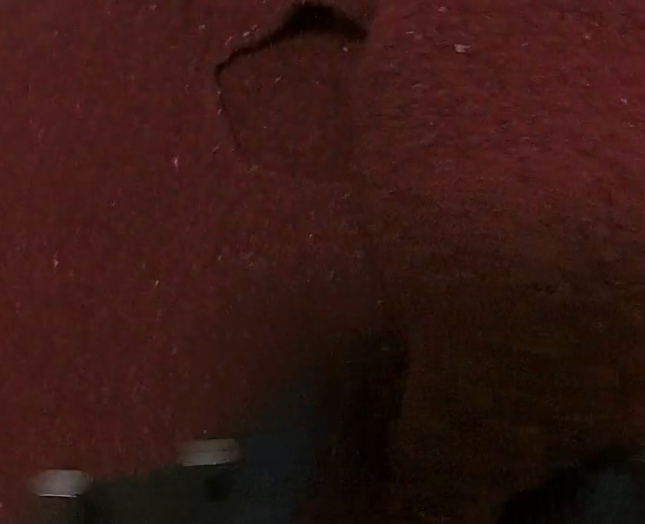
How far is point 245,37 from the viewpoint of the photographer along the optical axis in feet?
0.523

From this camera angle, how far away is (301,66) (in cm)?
15.2

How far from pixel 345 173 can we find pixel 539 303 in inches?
2.58

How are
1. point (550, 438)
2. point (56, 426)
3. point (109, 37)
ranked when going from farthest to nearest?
point (109, 37) > point (56, 426) > point (550, 438)

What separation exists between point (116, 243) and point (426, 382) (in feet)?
0.352

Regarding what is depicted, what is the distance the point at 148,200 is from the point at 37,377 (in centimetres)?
7.6

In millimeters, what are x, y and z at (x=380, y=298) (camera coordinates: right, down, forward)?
(14, 9, 129)

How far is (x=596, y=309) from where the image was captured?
0.299 feet

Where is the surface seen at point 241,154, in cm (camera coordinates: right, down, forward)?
(-2.5, -3.1, 15.3)

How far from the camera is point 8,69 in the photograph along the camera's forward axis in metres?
0.200

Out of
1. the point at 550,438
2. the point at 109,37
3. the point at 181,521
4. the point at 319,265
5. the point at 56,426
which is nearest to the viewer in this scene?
the point at 181,521

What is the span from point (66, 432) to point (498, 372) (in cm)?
13.9

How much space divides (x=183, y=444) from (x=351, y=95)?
11.0 centimetres

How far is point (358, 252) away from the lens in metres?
0.135

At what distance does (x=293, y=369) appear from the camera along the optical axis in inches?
5.29

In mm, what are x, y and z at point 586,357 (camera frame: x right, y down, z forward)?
(51, 20, 93)

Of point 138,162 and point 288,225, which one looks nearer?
point 288,225

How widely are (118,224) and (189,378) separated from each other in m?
0.055

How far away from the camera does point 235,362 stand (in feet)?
0.461

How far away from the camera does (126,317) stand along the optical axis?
0.509 ft

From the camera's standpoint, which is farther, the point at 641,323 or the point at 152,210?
the point at 152,210

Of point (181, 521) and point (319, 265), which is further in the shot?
point (319, 265)

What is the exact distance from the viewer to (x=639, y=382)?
0.298 ft
